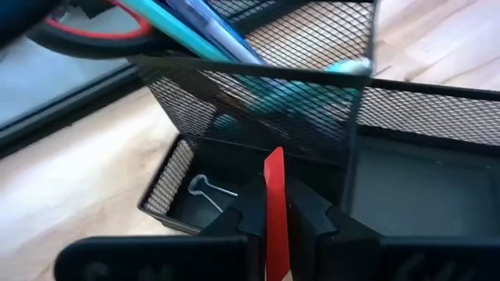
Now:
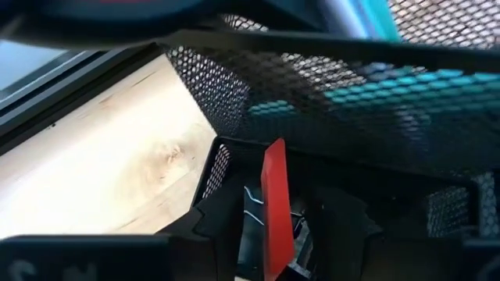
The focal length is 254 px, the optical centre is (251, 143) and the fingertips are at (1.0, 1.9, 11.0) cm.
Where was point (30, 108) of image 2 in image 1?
[53, 113]
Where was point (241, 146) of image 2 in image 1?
[196, 140]
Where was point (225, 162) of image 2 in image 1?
[185, 153]
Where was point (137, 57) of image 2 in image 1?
[136, 81]
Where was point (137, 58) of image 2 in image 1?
[136, 82]
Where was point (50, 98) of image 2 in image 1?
[69, 106]
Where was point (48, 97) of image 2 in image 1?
[67, 105]
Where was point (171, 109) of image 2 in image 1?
[158, 118]
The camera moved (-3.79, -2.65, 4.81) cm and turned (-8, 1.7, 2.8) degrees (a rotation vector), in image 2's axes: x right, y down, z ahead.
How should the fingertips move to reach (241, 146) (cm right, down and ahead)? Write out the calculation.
Same point in image 1: (196, 140)
Lens distortion: small
Without the rotation = (196, 140) rotated by (8, -1.7, -2.8) degrees = (186, 107)
Parallax in x = 186 - 241 = -55 px
Pixels from centre = 186 - 251 = -65 px
Depth = (focal length * move right - pixels from centre * move ahead) / parallax = (254 * (-3.79) - (-65) * 4.81) / (-55) = (-962.66 - (-312.65)) / (-55) = -650.01 / (-55) = 11.8 cm
Right of the camera = (x - centre x) * depth / focal length = (241 - 251) * 11.8 / 254 = -0.5 cm
Down from the camera = (y - centre y) * depth / focal length = (146 - 143) * 11.8 / 254 = 0.1 cm
From the fingertips = (right, down, depth) - fingertips = (-0.5, 0.1, 11.8) - (1.0, 1.9, 11.0) = (-1.5, -1.8, 0.8) cm
Would the fingertips close on that exact spot? maybe
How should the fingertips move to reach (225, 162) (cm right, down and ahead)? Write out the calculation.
Same point in image 1: (185, 153)
Lens distortion: small
Without the rotation = (185, 153) rotated by (8, -1.7, -2.8) degrees = (176, 121)
Parallax in x = 176 - 225 = -49 px
Pixels from centre = 176 - 251 = -75 px
Depth = (focal length * move right - pixels from centre * move ahead) / parallax = (254 * (-3.79) - (-75) * 4.81) / (-49) = (-962.66 - (-360.75)) / (-49) = -601.91 / (-49) = 12.3 cm
Right of the camera = (x - centre x) * depth / focal length = (225 - 251) * 12.3 / 254 = -1.3 cm
Down from the camera = (y - centre y) * depth / focal length = (162 - 143) * 12.3 / 254 = 0.9 cm
From the fingertips = (right, down, depth) - fingertips = (-1.3, 0.9, 12.3) - (1.0, 1.9, 11.0) = (-2.3, -1.0, 1.3) cm
Would the fingertips close on that exact spot? no
